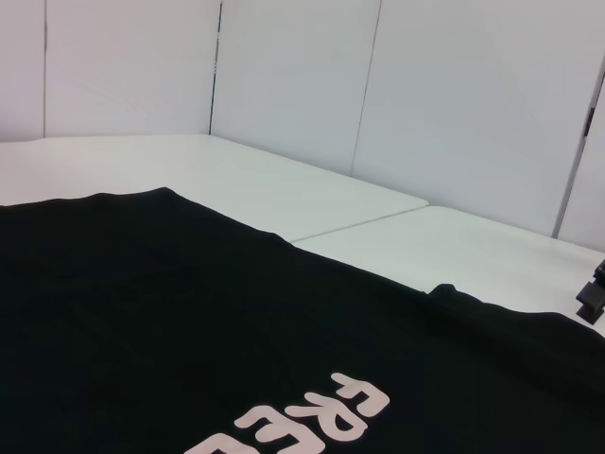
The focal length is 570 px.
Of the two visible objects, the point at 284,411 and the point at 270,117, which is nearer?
the point at 284,411

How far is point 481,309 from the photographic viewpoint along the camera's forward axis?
57.1 cm

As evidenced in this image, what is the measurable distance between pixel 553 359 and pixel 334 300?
191 millimetres

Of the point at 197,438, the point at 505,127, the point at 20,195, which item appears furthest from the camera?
the point at 505,127

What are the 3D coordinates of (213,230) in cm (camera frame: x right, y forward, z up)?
(-9.8, 68.0, 0.0)

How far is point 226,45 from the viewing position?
1.218m

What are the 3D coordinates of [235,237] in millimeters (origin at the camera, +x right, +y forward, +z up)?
(-69, 665, -8)

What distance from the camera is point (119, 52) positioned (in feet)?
3.516

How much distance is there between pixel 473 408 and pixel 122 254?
354 millimetres

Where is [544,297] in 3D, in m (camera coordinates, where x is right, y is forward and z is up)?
(0.278, 0.648, -0.075)

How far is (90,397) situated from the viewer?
1.175ft

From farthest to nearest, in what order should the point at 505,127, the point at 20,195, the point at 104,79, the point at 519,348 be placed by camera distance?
the point at 104,79, the point at 505,127, the point at 20,195, the point at 519,348

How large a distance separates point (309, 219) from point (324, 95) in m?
0.399

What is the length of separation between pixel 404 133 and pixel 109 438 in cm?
81.5

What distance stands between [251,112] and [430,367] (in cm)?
86.7

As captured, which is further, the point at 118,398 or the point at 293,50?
the point at 293,50

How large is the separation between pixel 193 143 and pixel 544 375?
87.5 cm

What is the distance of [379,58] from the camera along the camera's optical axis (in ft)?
3.376

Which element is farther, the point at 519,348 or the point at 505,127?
the point at 505,127

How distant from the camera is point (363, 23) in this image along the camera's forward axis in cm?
103.5

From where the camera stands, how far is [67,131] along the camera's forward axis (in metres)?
1.043

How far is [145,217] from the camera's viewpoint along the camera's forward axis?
2.261 ft

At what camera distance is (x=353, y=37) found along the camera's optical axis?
3.450 feet
